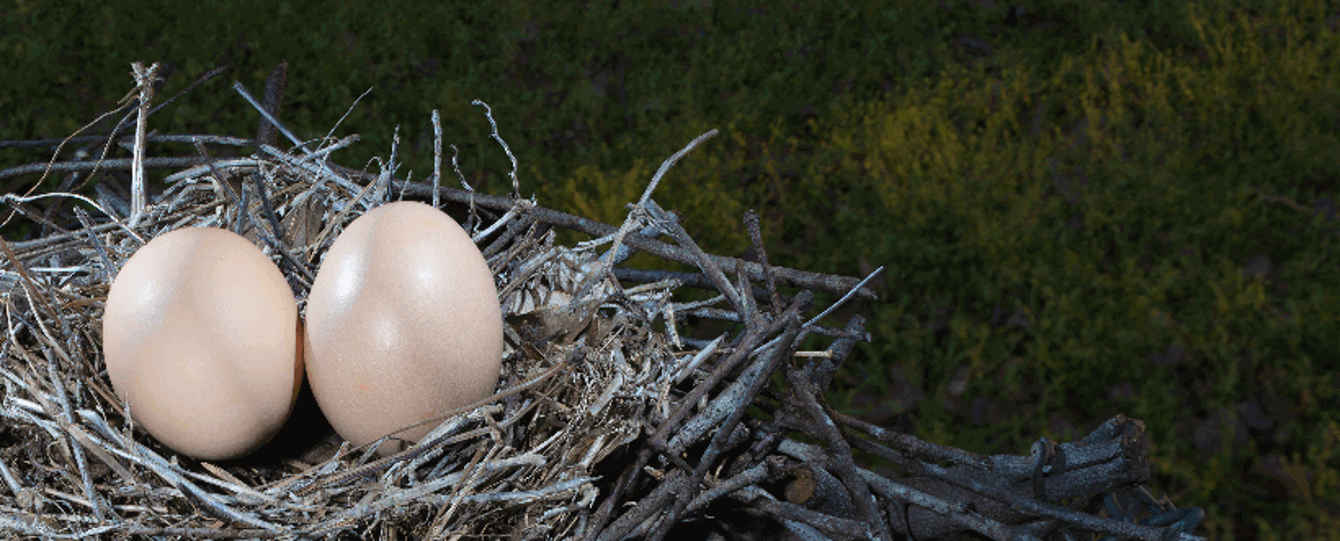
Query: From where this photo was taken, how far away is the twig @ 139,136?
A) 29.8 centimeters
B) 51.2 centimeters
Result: A)
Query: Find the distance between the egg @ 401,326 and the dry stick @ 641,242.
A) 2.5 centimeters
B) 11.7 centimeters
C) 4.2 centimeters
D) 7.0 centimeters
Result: D)
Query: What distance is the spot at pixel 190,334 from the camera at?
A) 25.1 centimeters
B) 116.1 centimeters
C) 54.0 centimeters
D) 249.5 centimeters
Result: A)
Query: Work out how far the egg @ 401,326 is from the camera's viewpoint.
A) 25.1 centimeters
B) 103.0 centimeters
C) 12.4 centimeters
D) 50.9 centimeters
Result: A)
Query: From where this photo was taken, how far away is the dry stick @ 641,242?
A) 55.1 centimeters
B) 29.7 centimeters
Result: B)
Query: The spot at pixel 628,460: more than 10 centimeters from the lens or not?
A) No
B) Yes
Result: B)
